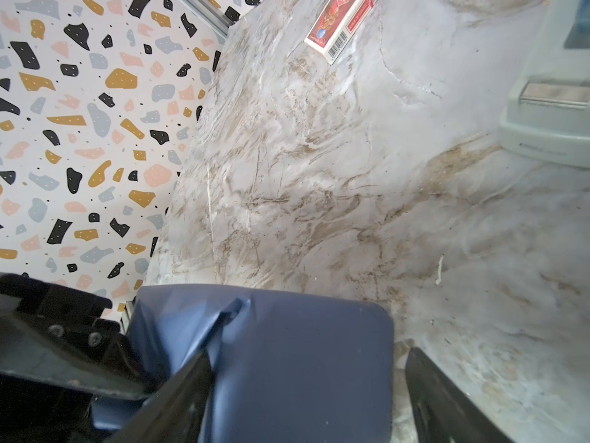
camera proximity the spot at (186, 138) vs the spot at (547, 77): spot at (547, 77)
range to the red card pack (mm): 280
